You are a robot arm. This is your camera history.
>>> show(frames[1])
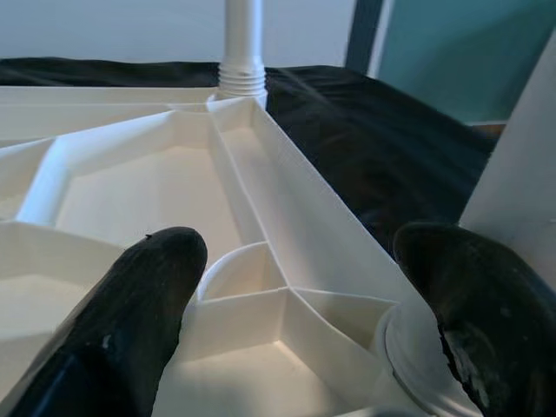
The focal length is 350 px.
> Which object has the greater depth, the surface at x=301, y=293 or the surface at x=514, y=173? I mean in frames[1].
the surface at x=301, y=293
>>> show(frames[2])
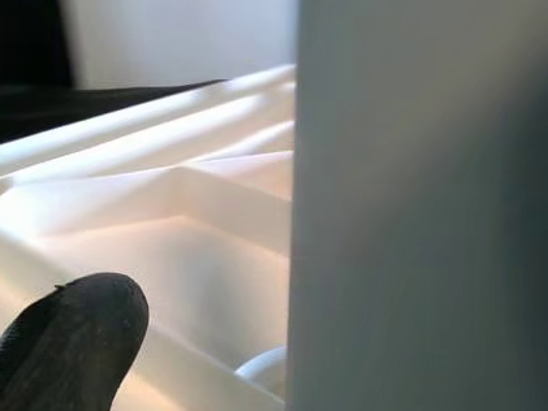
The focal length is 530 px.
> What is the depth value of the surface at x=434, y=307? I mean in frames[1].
8.4 cm
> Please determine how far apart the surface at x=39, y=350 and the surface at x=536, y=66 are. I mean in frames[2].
9.4 cm
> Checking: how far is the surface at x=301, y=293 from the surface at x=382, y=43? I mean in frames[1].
87.5 cm
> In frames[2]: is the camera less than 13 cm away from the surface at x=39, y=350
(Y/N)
Y
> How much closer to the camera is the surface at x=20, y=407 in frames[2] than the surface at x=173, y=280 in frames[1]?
2.1 cm
